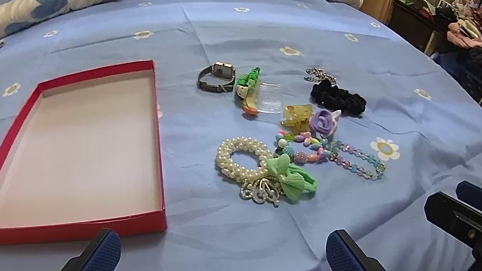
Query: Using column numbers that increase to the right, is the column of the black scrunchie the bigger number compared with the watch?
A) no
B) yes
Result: B)
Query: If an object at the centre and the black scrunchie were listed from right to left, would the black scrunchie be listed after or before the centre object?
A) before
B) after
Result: A)
